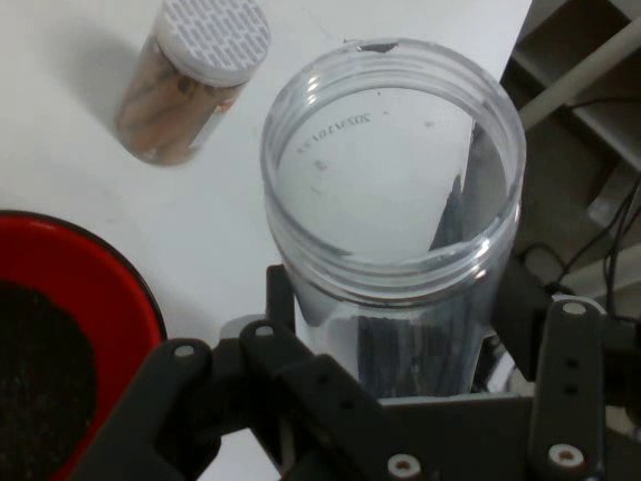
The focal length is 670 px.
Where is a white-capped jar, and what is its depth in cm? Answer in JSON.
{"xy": [206, 48], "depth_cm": 36.4}
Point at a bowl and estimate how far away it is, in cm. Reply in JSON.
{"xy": [44, 252], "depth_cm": 35.8}
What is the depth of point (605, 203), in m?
1.46
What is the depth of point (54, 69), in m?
0.46
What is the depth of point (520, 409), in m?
0.12
